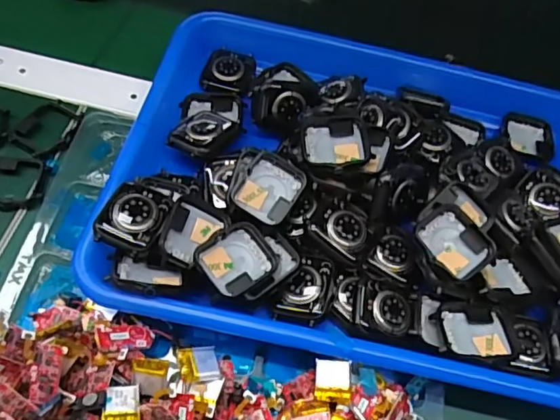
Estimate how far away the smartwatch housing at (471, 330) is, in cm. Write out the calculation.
Edge pixels: (443, 333), (507, 333)
Actual size: about 3.6 cm
Size in the image = 507 - 443 = 64 px
Focal length: about 530 px
Distance from the camera = focal length * actual size / size in the image = 530 * 3.6 / 64 = 29.8 cm
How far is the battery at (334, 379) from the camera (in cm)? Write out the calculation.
Edge pixels: (332, 360), (332, 402)
Actual size: about 2.2 cm
Size in the image = 402 - 360 = 42 px
Distance from the camera = focal length * actual size / size in the image = 530 * 2.2 / 42 = 27.8 cm
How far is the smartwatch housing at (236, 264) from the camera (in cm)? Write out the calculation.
Edge pixels: (207, 278), (263, 236)
Actual size: about 4.0 cm
Size in the image = sqrt((263 - 207)^2 + (278 - 236)^2) = 70 px
Distance from the camera = focal length * actual size / size in the image = 530 * 4.0 / 70 = 30.3 cm
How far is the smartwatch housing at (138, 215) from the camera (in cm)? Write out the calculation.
Edge pixels: (147, 186), (116, 248)
Actual size: about 3.9 cm
Size in the image = sqrt((147 - 116)^2 + (248 - 186)^2) = 69 px
Distance from the camera = focal length * actual size / size in the image = 530 * 3.9 / 69 = 30.0 cm
